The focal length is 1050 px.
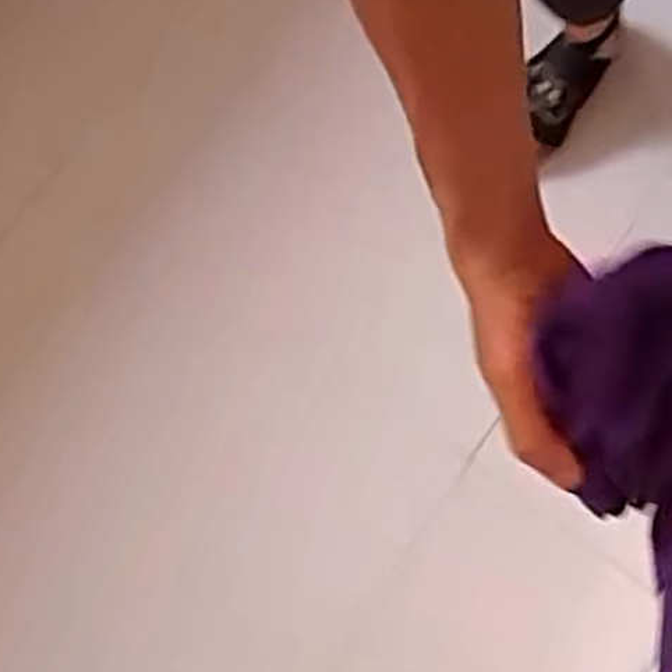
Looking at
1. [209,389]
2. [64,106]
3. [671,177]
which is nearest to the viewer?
[671,177]

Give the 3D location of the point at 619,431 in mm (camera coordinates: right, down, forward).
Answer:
(124, 42, 454)

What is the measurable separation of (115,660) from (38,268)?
568mm

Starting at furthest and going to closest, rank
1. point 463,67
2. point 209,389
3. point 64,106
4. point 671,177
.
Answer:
1. point 64,106
2. point 209,389
3. point 671,177
4. point 463,67

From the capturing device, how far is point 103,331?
1.364 metres

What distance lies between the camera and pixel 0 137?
5.405 feet

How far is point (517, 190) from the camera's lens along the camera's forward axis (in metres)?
0.482

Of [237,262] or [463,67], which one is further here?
[237,262]

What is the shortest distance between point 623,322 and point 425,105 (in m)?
0.133

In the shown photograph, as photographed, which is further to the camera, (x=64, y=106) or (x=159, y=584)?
(x=64, y=106)

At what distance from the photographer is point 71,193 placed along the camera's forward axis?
156.6 cm

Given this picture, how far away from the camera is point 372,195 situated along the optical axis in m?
1.321

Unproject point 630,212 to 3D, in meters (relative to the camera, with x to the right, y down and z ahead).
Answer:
(0.339, -0.142, 1.172)

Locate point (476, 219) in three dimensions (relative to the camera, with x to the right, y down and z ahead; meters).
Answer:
(0.065, -0.054, 0.478)

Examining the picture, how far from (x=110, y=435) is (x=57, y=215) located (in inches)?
16.47

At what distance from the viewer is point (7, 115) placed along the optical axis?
1.657 meters

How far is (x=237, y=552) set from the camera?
4.084 feet

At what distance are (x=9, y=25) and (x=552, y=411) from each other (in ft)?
4.492

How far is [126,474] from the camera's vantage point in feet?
4.077

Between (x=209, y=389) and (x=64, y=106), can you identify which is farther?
(x=64, y=106)

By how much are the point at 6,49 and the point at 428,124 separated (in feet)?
4.342

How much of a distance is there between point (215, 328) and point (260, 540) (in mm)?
276

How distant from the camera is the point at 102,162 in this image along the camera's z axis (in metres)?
1.615
